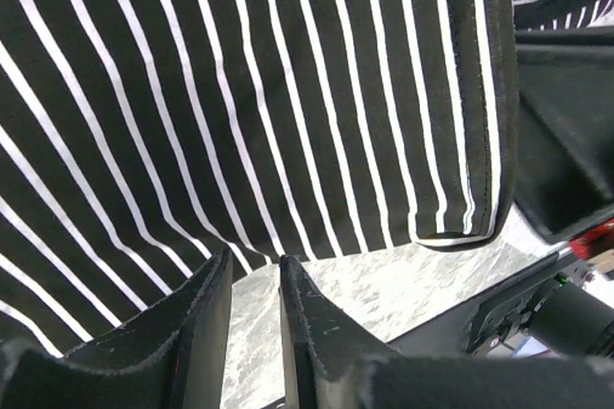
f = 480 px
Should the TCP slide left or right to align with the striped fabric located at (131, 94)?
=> left
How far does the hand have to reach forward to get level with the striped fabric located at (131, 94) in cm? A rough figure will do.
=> 2 cm
